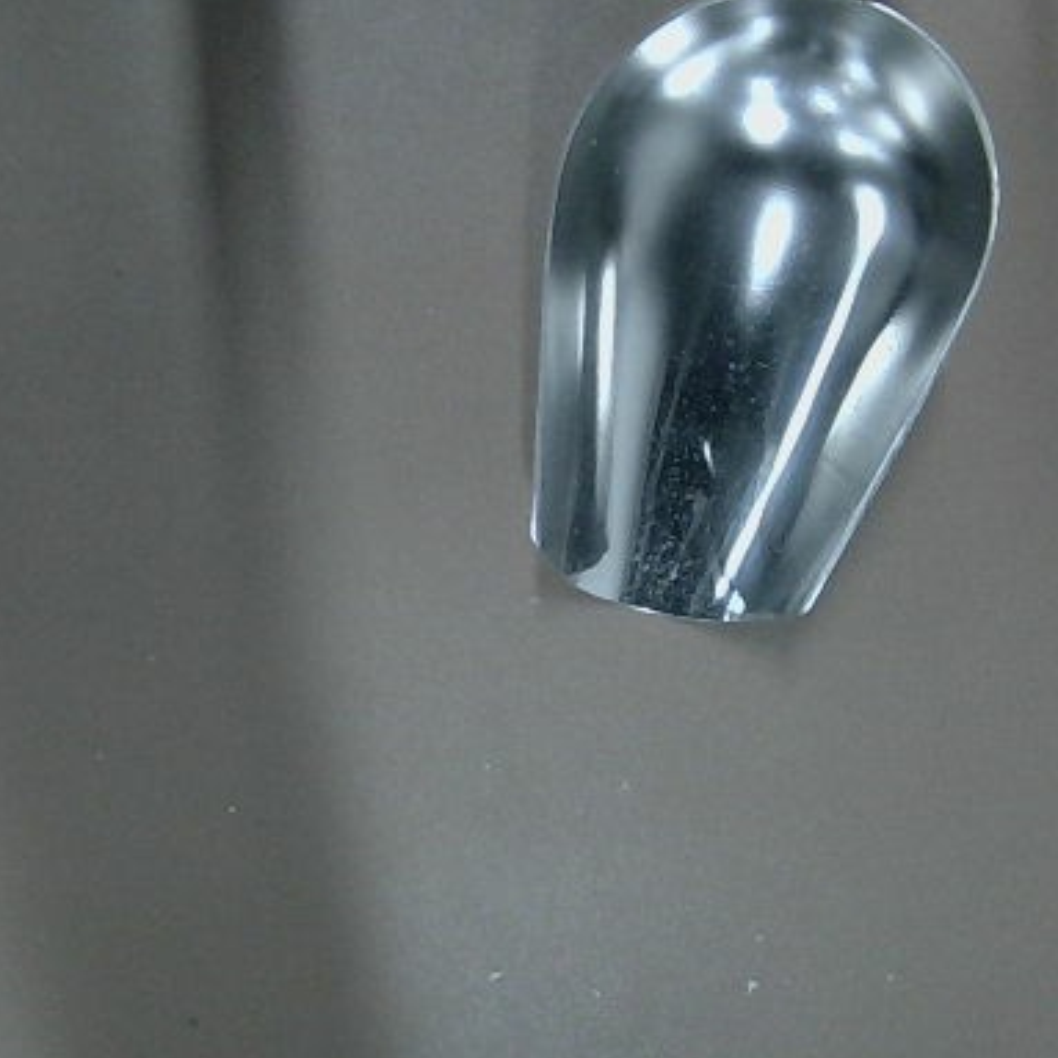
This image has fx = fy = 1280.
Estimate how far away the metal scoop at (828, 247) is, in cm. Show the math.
Real size ≈ 10.0 cm
Opposite edges: (553, 202), (981, 273)
Size in pixels = √((981 − 553)² + (273 − 202)²) = 434 px
Depth = focal length × real size ÷ size in pixels = 1280 × 10.0 ÷ 434 = 29.5 cm
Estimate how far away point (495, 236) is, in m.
0.317
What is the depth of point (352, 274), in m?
0.317
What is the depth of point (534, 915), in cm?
33.2
